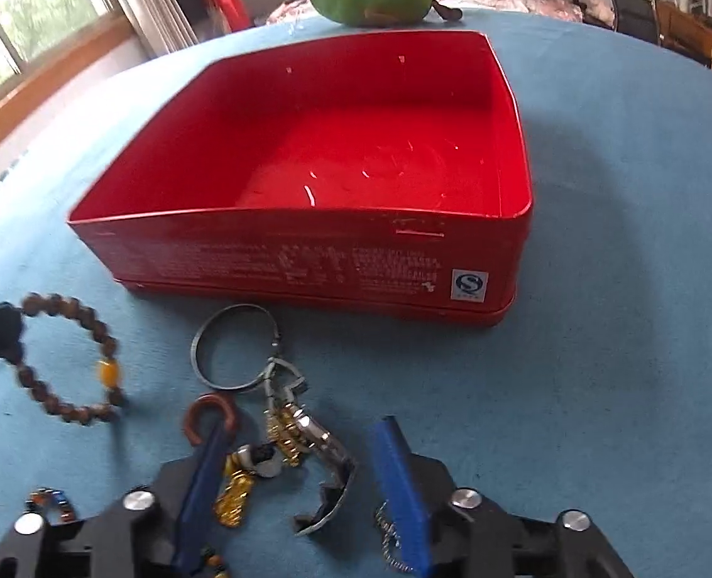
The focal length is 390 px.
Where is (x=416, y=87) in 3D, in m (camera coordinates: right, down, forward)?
(0.058, -0.175, 0.301)

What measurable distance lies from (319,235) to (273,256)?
28mm

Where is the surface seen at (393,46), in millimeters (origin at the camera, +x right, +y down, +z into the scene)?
(38, -203, 278)

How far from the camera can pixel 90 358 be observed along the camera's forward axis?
0.670ft

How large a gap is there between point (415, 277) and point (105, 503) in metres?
0.19

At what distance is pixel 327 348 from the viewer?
0.610 feet

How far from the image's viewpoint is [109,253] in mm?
199

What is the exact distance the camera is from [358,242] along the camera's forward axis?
0.496 feet

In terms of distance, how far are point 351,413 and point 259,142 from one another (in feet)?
0.82

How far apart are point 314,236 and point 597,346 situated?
0.15 metres

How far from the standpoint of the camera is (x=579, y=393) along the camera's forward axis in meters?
0.15

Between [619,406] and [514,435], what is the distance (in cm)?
5.7

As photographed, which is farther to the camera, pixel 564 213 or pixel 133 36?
pixel 133 36

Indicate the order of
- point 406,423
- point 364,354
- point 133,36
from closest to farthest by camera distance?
point 406,423 < point 364,354 < point 133,36

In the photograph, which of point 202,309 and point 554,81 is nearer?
point 202,309

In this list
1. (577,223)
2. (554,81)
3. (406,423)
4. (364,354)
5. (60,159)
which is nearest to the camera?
(406,423)

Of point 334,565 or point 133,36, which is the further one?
point 133,36

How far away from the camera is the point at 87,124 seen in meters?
0.51

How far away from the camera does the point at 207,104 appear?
31.1 cm

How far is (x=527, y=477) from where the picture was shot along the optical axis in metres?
0.14

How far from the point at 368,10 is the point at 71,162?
47.4 cm

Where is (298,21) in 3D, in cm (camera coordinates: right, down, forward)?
(-8.2, -48.9, 57.5)

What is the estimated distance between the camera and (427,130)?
286 millimetres
